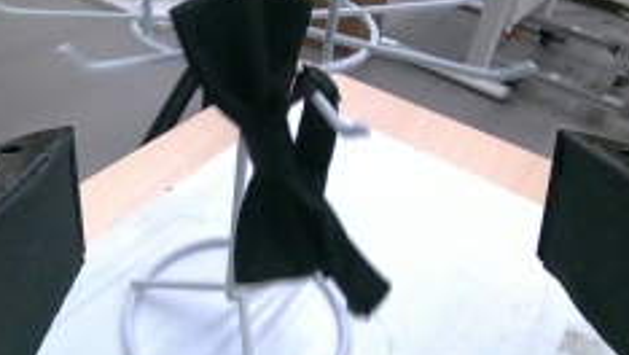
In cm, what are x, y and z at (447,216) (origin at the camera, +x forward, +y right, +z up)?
(48.2, 10.4, -3.0)

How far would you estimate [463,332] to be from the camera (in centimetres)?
39.2

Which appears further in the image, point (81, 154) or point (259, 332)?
point (81, 154)

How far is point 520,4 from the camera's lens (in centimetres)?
195.2

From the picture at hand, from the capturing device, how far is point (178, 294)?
1.223 feet

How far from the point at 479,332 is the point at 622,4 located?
10.057ft

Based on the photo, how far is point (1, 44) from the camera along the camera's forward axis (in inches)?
70.77

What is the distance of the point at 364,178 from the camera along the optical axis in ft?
1.653

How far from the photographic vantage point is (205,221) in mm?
428

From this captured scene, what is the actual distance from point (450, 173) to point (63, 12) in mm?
1902

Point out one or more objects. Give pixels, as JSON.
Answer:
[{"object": "black cloth strip", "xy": [275, 160]}, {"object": "white wire rack", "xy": [248, 294]}]

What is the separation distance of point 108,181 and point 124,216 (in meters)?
0.046

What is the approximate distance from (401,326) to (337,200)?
0.400 feet

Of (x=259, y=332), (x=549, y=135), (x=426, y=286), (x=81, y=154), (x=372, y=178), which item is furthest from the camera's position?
(x=549, y=135)

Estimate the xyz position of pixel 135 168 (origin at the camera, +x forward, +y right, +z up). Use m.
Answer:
(0.493, -0.155, 0.008)

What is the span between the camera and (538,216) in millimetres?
503

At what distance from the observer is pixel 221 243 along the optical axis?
1.342 feet

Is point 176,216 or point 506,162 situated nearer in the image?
point 176,216
